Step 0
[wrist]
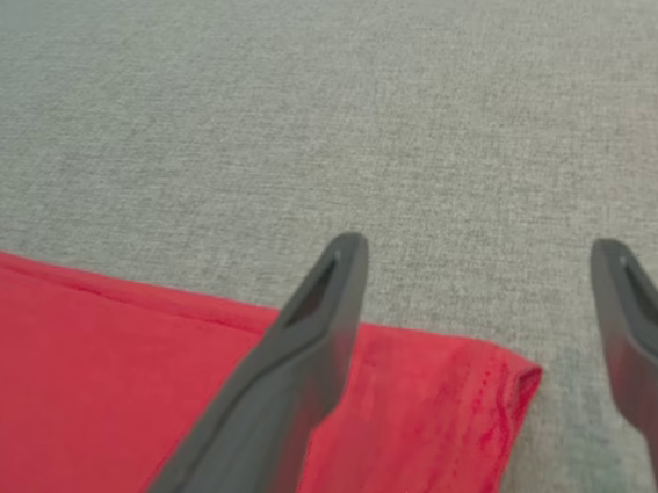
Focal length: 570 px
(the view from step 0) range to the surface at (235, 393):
8 centimetres
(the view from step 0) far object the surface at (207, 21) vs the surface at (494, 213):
the surface at (207, 21)
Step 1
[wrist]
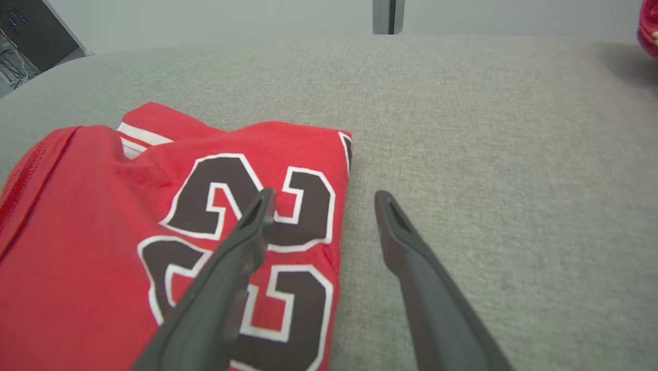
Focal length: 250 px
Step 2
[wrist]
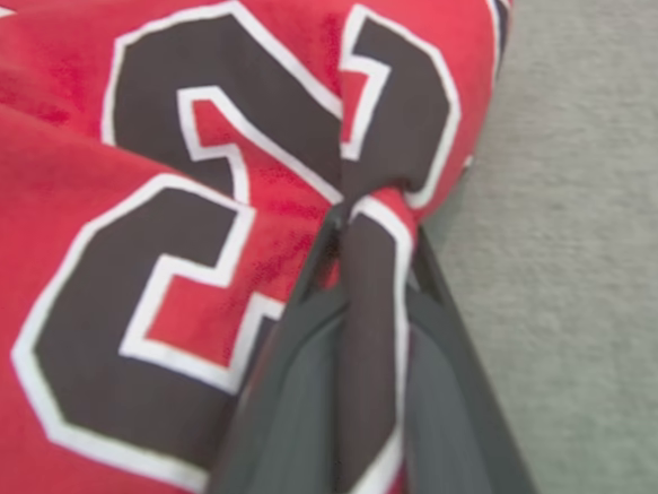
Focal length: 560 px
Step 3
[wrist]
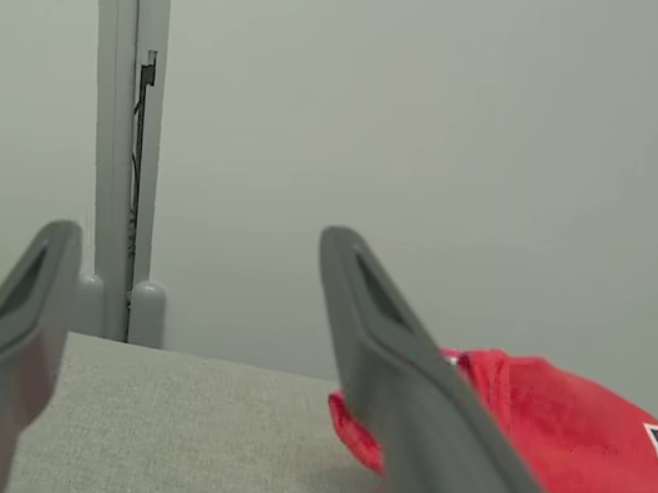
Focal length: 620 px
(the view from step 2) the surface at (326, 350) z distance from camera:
7 centimetres
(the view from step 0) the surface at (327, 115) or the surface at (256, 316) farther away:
the surface at (327, 115)
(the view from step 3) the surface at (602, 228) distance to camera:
65 centimetres
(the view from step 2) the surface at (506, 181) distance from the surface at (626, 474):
6 centimetres
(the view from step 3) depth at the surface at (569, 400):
30 centimetres
